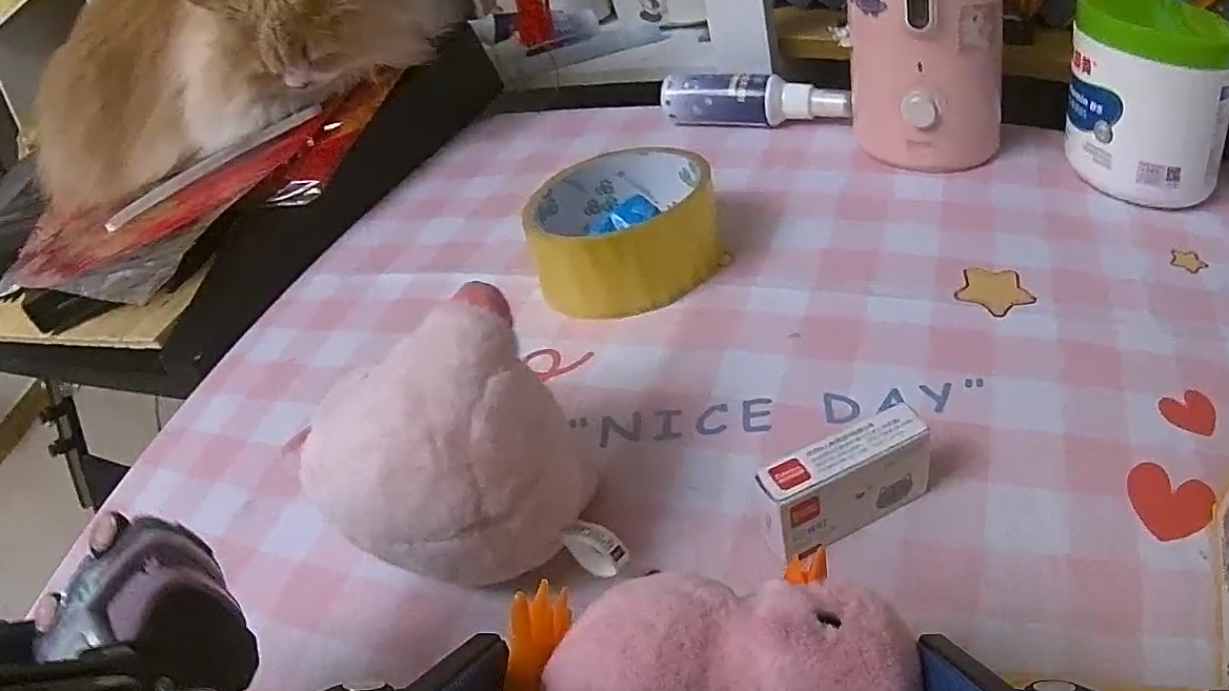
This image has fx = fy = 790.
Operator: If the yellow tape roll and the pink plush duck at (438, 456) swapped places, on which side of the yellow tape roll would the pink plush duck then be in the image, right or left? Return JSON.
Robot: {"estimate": "right"}
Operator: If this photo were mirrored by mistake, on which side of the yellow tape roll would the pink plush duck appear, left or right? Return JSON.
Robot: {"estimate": "right"}
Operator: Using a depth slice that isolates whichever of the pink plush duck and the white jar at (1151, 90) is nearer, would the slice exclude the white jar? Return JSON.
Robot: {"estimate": "yes"}
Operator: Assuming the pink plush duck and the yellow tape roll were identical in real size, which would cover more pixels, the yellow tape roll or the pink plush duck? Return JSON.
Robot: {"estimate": "the pink plush duck"}
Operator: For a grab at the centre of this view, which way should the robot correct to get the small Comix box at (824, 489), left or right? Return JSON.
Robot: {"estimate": "right"}
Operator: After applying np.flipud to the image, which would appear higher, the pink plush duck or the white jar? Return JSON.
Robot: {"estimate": "the pink plush duck"}
